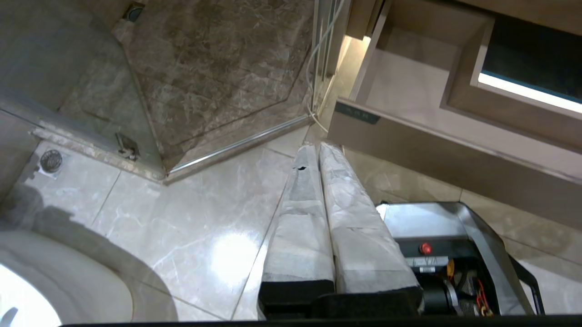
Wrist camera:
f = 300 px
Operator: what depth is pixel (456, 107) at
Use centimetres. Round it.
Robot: It's about 82 cm away.
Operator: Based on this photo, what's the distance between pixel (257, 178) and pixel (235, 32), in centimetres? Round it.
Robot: It comes to 59 cm.
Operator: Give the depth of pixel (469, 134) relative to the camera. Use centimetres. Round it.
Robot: Somewhere near 81 cm.
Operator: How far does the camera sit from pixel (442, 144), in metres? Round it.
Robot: Approximately 0.63 m.
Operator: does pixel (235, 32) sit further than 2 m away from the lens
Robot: Nope.
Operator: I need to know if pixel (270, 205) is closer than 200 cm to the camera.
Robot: Yep.
